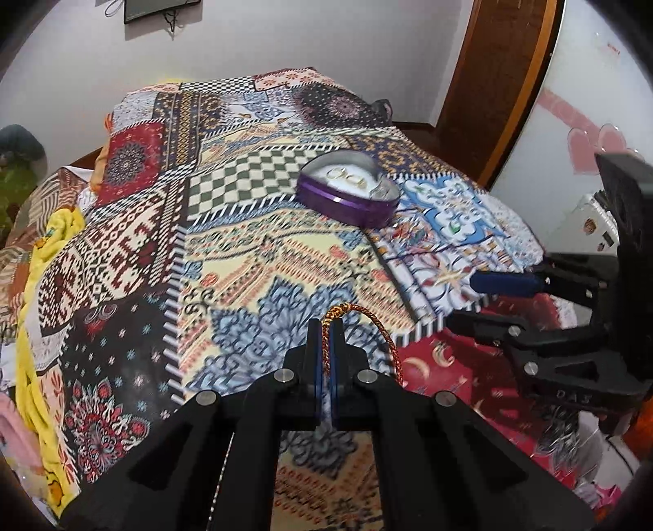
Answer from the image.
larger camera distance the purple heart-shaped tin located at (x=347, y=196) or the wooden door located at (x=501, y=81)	the wooden door
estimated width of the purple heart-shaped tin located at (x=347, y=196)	9.8cm
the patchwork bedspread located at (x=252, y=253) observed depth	20.5cm
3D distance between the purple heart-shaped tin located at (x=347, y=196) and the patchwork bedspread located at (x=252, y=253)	9.5cm
